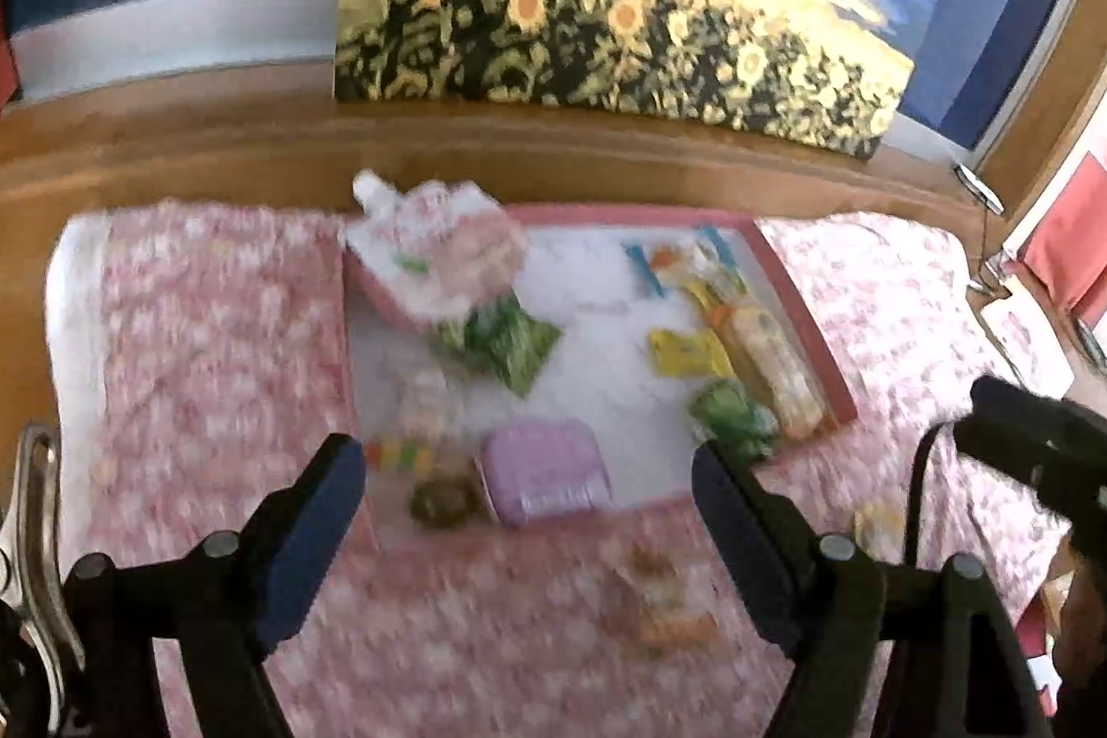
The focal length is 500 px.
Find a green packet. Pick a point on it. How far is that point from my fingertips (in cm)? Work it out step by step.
Where the fingertips would meet: at (524, 438), depth ≈ 13.1 cm
Green packet: at (498, 341), depth ≈ 24.0 cm
Ahead = object depth - fingertip depth = 24.0 - 13.1 = 10.9 cm
Right of the fingertips ≈ -1.3 cm
Down from the fingertips ≈ -1.8 cm
Total distance = sqrt(ahead^2 + right^2 + down^2) = sqrt(10.9^2 + (-1.3)^2 + (-1.8)^2) = 11.1 cm
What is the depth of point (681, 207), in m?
0.342
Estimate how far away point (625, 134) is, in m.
0.304
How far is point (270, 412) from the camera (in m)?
0.209
